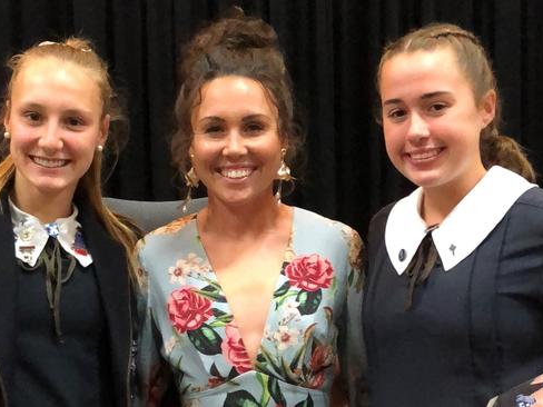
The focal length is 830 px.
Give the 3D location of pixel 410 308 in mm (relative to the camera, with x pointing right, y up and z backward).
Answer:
(239, -181, -1435)

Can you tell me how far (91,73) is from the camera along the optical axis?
1.75 meters

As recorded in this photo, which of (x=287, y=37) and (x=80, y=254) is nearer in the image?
(x=80, y=254)

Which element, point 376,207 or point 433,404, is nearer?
point 433,404

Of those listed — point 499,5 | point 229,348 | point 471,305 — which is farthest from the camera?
point 499,5

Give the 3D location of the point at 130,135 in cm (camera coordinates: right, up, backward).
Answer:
(-52, 25, -305)

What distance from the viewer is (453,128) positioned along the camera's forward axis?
143 cm

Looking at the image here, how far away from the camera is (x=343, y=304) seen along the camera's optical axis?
5.64ft

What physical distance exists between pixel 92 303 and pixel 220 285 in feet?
0.86

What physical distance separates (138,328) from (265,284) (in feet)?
0.97

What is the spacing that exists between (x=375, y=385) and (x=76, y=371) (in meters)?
0.59

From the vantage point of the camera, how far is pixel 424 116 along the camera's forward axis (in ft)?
4.76

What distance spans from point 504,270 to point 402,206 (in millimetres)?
312

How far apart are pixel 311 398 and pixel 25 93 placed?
0.84m

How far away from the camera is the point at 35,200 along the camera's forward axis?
67.4 inches

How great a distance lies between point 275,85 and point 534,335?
73 centimetres

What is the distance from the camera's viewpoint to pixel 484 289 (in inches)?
53.9

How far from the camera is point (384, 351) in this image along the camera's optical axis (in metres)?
1.49

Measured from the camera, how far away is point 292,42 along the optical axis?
3.05m

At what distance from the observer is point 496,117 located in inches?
63.1

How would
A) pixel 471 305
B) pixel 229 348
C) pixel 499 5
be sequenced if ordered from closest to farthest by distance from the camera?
pixel 471 305 → pixel 229 348 → pixel 499 5

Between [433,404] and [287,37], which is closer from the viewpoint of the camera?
[433,404]

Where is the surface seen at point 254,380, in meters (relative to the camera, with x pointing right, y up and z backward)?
(-0.03, -0.34, -1.61)
